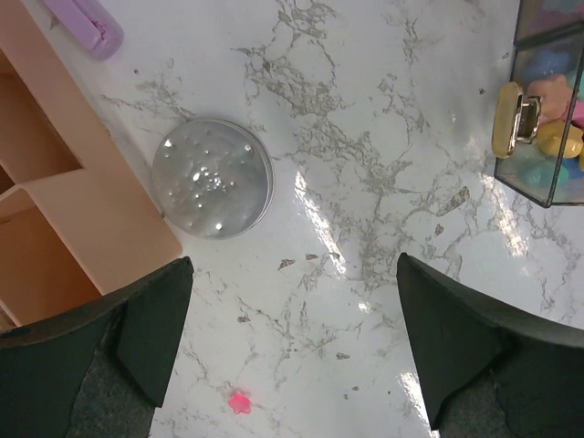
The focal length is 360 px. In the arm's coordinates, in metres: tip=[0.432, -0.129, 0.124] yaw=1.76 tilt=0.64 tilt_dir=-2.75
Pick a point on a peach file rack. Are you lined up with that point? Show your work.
Peach file rack: pixel (55, 210)
Spot straight below the gripper: (317, 207)
Error right in the image ~ -0.131 m
Error up in the image ~ 0.015 m
Image right, in the arm's axes = (cos(yaw), sin(yaw)) = (cos(1.76), sin(1.76)) = (-0.188, 0.982)
Image up, in the arm's axes = (-sin(yaw), cos(yaw)) = (-0.982, -0.188)
Move = error right * image right + error up * image up = -0.131 * (-0.188, 0.982) + 0.015 * (-0.982, -0.188) = (0.010, -0.131) m
Target = tip + move = (0.432, -0.129) + (0.010, -0.131) = (0.442, -0.260) m
Length of the move = sqrt(0.010**2 + (-0.131)**2) = 0.131 m
Lined up (within 0.02 m)? 0.131 >= 0.02, so no
